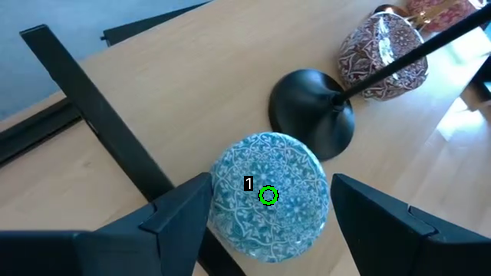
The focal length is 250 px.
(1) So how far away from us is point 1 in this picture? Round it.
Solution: About 11 centimetres
